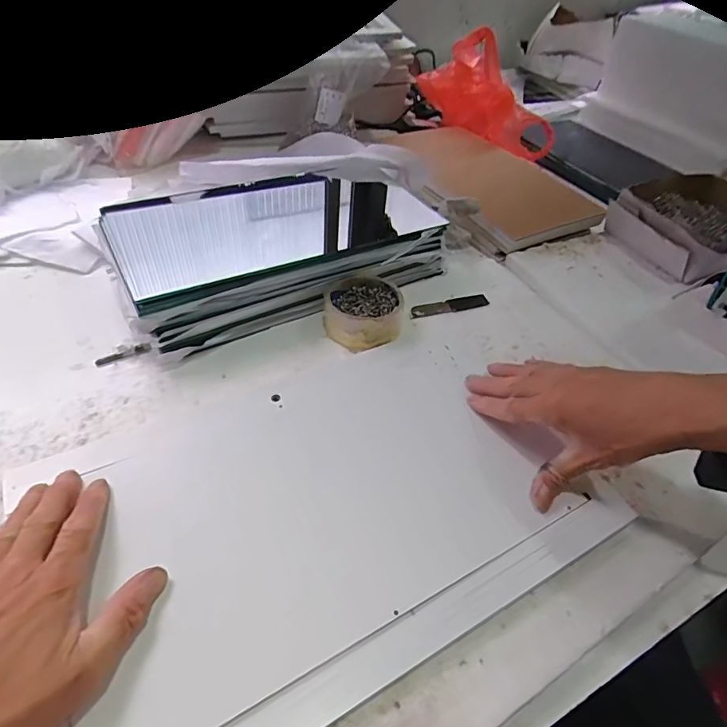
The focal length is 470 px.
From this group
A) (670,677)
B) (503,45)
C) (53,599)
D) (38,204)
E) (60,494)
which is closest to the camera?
(53,599)

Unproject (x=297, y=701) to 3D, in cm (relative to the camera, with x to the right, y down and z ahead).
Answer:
(-3.9, 20.2, 27.8)

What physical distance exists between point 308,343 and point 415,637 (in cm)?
30.0

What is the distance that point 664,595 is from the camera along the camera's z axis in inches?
13.87

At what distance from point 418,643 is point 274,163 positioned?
603mm

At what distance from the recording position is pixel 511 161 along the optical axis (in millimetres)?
876

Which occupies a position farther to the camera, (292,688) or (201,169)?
(201,169)

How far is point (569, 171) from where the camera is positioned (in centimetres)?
89.7

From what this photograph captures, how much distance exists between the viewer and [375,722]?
275 mm

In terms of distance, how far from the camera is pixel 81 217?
0.64 meters

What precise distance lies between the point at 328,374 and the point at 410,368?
0.08m

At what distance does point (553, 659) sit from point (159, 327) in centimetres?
42.3

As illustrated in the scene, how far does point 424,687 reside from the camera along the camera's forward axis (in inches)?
11.41

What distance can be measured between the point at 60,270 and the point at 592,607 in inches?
26.18

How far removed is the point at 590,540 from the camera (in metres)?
0.36

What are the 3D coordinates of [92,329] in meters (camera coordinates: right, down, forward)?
(-0.301, -0.038, 0.518)

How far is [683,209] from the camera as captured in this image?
28.39 inches

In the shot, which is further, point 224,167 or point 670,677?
point 224,167

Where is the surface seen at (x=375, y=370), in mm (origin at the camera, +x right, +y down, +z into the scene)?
(13, 7, 476)

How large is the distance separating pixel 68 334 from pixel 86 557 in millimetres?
306

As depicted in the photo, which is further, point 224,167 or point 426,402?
point 224,167

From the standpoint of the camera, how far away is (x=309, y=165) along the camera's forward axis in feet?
2.10

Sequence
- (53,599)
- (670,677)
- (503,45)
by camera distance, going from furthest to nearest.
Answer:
(503,45) → (670,677) → (53,599)
